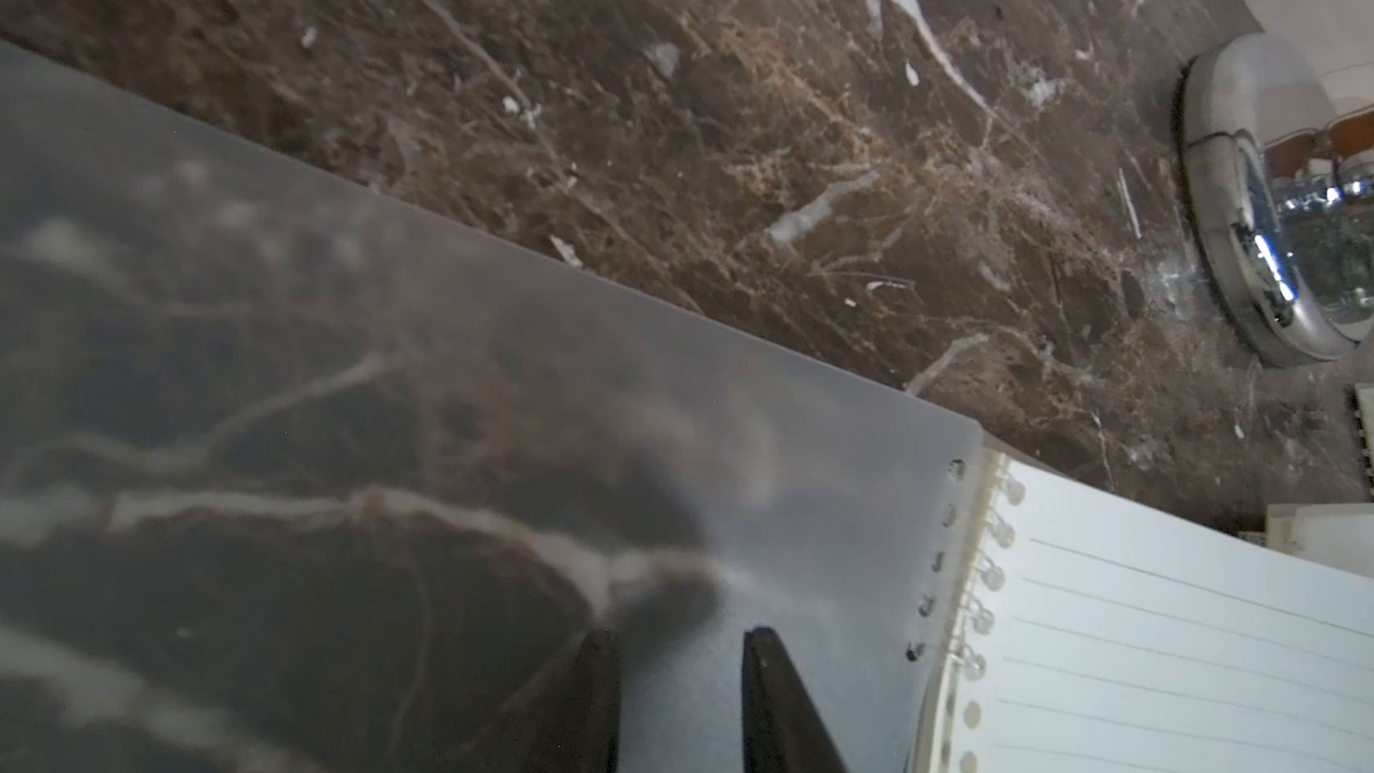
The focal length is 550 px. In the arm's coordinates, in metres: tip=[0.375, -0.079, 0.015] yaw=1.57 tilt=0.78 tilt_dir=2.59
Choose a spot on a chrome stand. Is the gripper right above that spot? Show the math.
Chrome stand: at (1226, 197)
Spot straight below the gripper: (653, 644)
Gap right in the image ≈ 0.250 m
Gap up in the image ≈ 0.127 m
Image right, in the arm's axes = (cos(yaw), sin(yaw)) = (cos(1.57), sin(1.57)) = (0.001, 1.000)
Image up, in the arm's axes = (-sin(yaw), cos(yaw)) = (-1.000, 0.001)
Move = gap right × image right + gap up × image up = 0.250 × (0.001, 1.000) + 0.127 × (-1.000, 0.001) = (-0.127, 0.250) m
Goal = tip + move = (0.375, -0.079) + (-0.127, 0.250) = (0.248, 0.171) m
Length of the move = √((-0.127)² + 0.250²) = 0.280 m
Lined up (within 0.02 m)? 0.280 ≥ 0.02, so no
